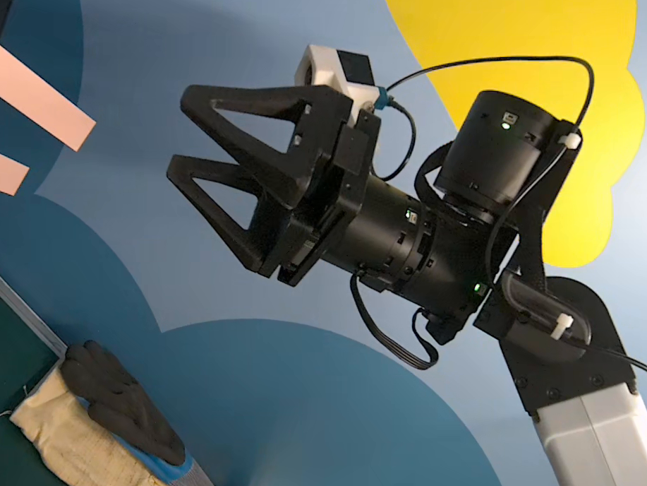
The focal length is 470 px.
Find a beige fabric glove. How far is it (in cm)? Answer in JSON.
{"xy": [87, 458], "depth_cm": 51.3}
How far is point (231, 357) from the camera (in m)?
0.61
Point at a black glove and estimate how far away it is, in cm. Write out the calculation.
Pixel: (124, 410)
Edge pixels: (69, 346), (166, 462)
Apparent size = √((166 − 69)² + (462 − 346)²) = 151 px
Actual size ≈ 17.0 cm
Distance from the camera = focal length × actual size / apparent size = 470 × 17.0 / 151 = 52.9 cm
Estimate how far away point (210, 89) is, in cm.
25.0
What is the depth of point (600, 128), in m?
0.45
